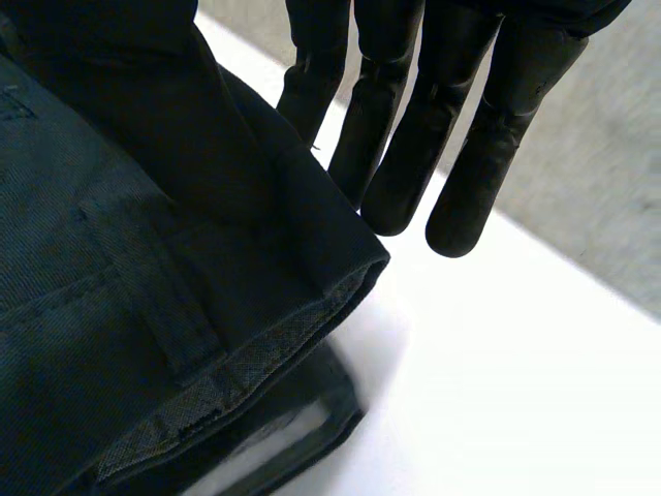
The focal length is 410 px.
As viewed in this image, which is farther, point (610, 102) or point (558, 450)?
point (610, 102)

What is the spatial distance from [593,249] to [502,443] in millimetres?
330

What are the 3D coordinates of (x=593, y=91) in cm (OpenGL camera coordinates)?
(31.2, 17.9, -47.2)

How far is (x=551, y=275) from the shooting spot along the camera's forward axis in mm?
490

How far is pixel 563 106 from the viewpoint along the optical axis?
1.610 ft

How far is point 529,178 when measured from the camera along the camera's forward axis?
53.2 cm

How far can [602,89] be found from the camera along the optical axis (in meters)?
0.467

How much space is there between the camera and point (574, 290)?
486 millimetres

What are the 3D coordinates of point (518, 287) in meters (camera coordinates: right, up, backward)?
(0.210, -0.047, -0.444)

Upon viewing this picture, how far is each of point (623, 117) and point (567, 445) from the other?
1.215 ft

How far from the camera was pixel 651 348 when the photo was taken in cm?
45.4

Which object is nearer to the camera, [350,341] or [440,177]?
[350,341]

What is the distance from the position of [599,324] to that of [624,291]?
0.330 feet

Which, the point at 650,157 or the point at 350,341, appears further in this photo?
the point at 650,157

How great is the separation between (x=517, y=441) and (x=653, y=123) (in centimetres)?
38.9

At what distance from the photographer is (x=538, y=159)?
0.521 metres

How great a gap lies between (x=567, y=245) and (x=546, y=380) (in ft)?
0.777

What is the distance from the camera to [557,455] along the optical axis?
1.046ft

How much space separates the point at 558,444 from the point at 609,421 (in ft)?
0.238

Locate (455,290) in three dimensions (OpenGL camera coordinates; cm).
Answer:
(12.7, -4.6, -40.1)

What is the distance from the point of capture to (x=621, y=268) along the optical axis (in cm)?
51.0
